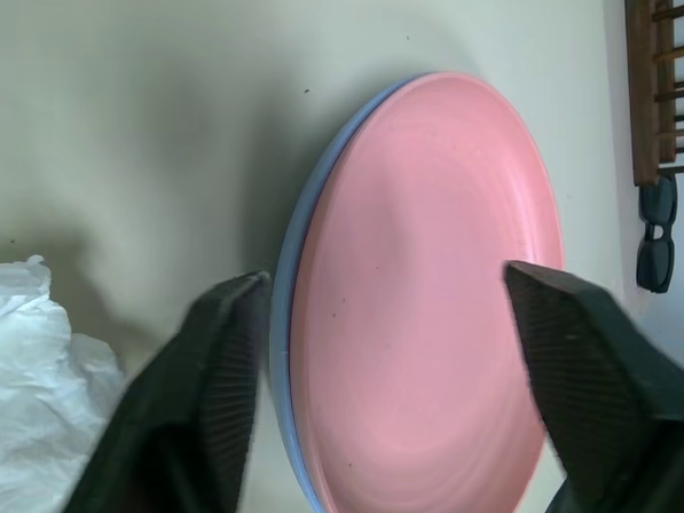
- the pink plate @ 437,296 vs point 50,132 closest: Point 50,132
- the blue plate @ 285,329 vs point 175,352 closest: Point 175,352
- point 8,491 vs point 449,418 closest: Point 8,491
